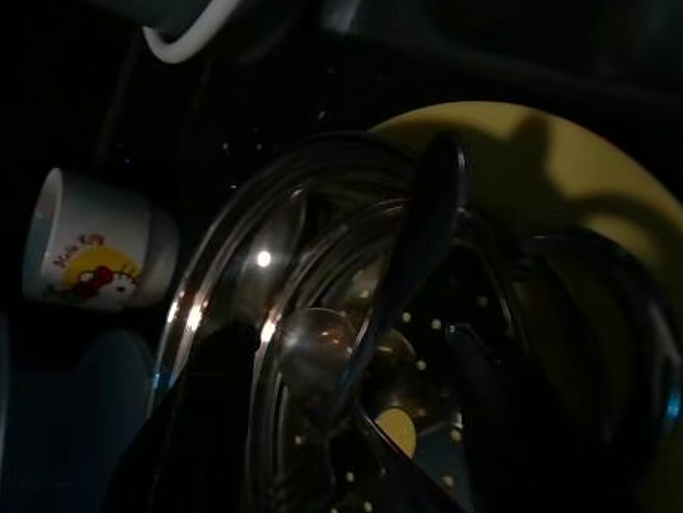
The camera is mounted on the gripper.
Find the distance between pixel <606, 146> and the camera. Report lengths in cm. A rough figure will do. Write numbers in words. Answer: fifteen centimetres
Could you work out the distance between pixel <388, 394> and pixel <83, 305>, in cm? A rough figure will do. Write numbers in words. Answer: twenty-six centimetres
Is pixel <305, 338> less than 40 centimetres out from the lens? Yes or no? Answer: yes
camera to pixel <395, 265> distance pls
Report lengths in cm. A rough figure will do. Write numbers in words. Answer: twelve centimetres
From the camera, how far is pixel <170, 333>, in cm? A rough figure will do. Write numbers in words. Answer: twenty-five centimetres
